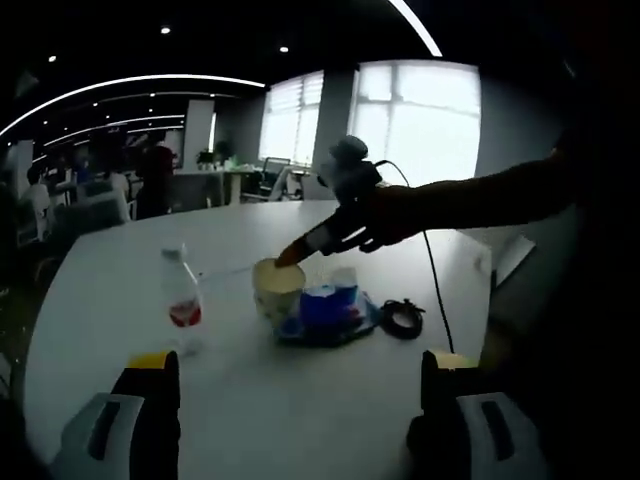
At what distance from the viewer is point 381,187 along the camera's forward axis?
235 mm

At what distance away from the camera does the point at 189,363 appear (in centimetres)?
25.7

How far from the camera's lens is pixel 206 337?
0.310 metres

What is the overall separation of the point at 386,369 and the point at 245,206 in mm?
894

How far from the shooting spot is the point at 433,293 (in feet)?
1.578

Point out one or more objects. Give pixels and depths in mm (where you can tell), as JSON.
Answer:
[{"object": "white worktop", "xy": [330, 400], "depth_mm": 241}, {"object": "blue packet", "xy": [328, 308], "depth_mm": 367}, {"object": "black coiled cable", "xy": [400, 319]}, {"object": "small water bottle", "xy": [179, 300]}]

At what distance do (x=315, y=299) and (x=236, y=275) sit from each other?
21.5 centimetres

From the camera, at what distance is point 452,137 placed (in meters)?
1.677

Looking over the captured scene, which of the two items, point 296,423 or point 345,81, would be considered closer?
point 296,423

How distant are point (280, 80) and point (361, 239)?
4.959 metres

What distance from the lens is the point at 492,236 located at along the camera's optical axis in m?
1.398

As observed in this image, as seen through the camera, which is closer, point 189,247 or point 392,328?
point 392,328

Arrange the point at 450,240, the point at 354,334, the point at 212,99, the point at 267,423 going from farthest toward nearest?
the point at 212,99
the point at 450,240
the point at 354,334
the point at 267,423

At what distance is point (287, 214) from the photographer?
35.12 inches

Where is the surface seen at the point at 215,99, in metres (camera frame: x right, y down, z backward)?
(-2.553, -4.043, -4.070)

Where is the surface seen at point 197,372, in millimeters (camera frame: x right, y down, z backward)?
(-173, 181, -248)

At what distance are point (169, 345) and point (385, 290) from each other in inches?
18.55

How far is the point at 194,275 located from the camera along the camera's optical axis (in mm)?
456
